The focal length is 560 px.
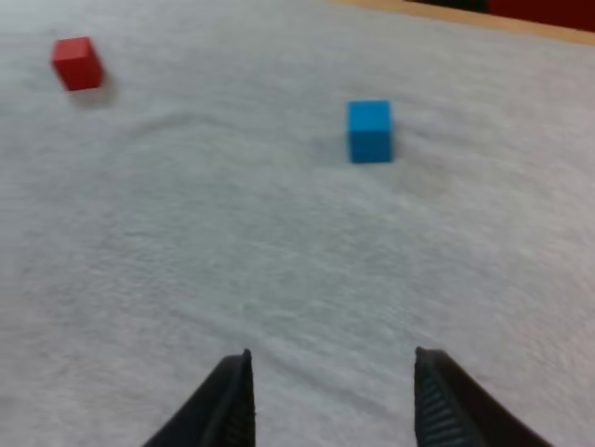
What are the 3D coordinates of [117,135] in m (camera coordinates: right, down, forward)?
(-0.188, -0.097, 0.574)

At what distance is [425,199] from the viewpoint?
487 millimetres

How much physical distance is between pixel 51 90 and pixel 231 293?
35.1 cm

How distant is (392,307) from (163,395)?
0.583ft

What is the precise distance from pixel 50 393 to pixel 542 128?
0.47 m

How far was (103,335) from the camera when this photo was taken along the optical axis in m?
0.44

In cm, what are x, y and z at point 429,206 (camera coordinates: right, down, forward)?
(10.6, -2.2, 48.2)

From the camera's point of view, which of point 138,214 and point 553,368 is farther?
point 138,214

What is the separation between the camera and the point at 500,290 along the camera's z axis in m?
0.43

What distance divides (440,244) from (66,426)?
12.09 inches

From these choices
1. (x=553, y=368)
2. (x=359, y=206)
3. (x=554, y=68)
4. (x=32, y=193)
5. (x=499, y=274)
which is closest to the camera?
(x=553, y=368)

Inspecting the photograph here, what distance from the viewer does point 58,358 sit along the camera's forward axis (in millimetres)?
428

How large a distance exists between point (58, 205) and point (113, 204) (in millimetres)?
53

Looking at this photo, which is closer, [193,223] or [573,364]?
[573,364]

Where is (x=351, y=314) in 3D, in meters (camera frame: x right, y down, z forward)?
(0.036, 0.062, 0.426)

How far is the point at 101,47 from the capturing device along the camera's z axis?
26.42 inches

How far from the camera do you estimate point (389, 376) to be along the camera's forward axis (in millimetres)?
395

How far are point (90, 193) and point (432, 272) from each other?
318mm

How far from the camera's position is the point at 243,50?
640 millimetres

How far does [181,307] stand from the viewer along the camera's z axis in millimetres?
444

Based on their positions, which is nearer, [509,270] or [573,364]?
[573,364]

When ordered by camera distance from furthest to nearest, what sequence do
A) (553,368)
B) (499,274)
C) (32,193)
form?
(32,193), (499,274), (553,368)

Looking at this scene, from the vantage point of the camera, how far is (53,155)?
565 mm
